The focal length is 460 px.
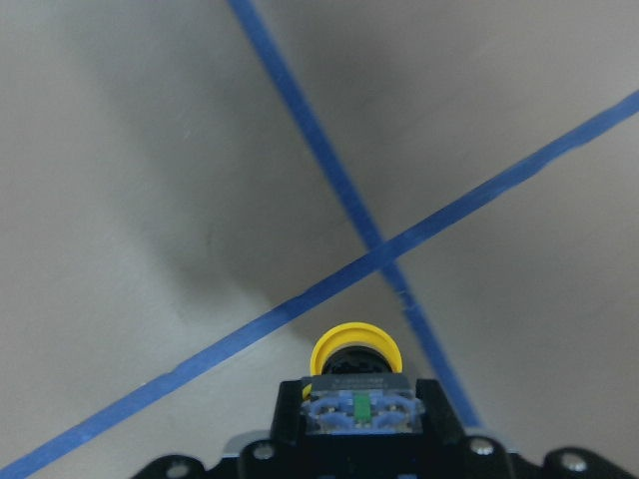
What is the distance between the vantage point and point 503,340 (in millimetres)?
277

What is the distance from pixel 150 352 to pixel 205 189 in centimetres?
9.2

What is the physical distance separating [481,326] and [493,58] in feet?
0.51

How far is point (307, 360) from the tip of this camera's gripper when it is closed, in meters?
0.10

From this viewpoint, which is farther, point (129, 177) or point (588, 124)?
point (588, 124)

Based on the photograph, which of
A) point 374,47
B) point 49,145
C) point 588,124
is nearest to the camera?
point 49,145

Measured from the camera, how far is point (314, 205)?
25.6cm

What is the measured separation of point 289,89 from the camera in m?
0.25

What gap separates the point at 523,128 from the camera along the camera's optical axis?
271 millimetres

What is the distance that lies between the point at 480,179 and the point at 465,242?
38 millimetres

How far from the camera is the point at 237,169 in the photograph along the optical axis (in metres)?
0.25

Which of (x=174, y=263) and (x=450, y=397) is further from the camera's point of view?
(x=450, y=397)

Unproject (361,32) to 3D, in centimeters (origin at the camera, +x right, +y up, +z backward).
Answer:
(2.2, 11.5, -25.4)

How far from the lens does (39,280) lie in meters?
0.24

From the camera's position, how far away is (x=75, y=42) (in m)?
0.23

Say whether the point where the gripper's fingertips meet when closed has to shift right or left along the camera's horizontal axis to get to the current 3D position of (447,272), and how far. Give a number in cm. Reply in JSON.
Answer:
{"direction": "right", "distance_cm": 6.0}

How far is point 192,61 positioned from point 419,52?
0.408 ft

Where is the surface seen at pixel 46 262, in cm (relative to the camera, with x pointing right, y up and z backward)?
(-14.1, -1.1, -23.6)

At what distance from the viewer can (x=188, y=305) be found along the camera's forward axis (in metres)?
0.25

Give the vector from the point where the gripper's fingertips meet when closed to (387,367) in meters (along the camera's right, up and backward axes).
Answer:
(0.014, 0.007, -0.025)

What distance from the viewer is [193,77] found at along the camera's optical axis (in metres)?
0.24

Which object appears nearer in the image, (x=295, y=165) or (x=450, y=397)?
(x=295, y=165)

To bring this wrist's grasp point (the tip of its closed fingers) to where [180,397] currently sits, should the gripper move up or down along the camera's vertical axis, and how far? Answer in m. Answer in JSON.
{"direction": "down", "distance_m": 0.028}

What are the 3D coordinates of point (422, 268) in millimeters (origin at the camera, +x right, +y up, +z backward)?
(58, -16, -267)

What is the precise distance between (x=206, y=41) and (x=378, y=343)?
0.18 m

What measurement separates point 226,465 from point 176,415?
0.15 metres

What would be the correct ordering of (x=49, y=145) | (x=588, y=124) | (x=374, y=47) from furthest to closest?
(x=588, y=124) → (x=374, y=47) → (x=49, y=145)
